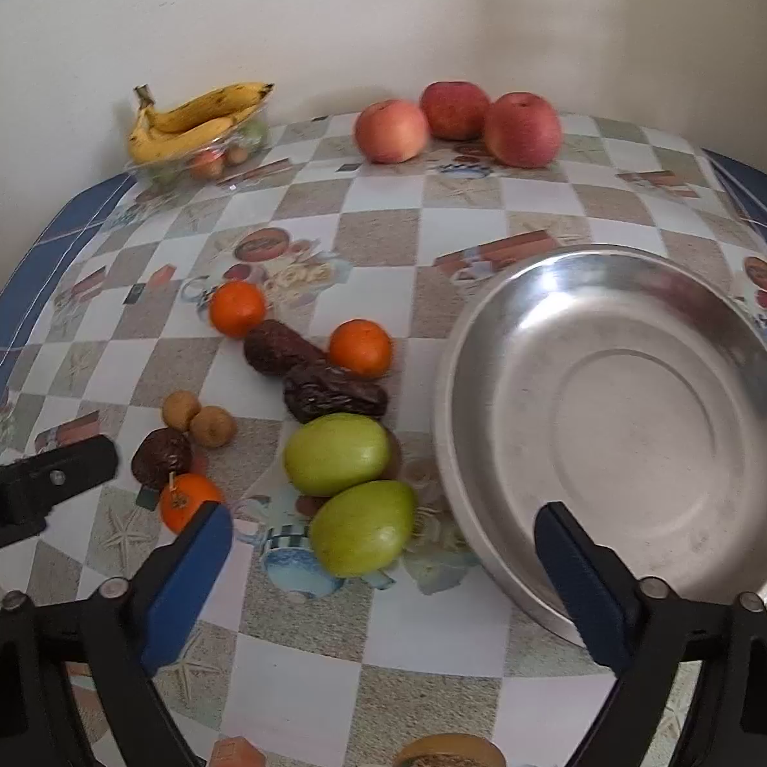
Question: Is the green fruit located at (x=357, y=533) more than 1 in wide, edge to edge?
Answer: Yes.

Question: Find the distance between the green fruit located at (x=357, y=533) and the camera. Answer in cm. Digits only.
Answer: 15.6

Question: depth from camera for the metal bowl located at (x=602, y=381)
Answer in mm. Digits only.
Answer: 204

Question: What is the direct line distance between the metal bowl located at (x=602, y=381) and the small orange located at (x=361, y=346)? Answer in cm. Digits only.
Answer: 13.9

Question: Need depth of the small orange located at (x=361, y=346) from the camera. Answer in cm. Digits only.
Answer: 20.8

